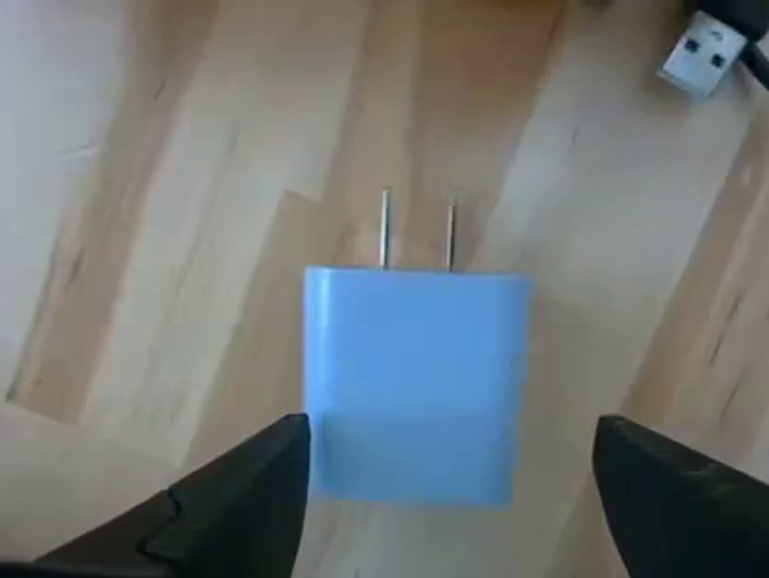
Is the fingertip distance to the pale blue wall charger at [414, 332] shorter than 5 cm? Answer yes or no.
Yes
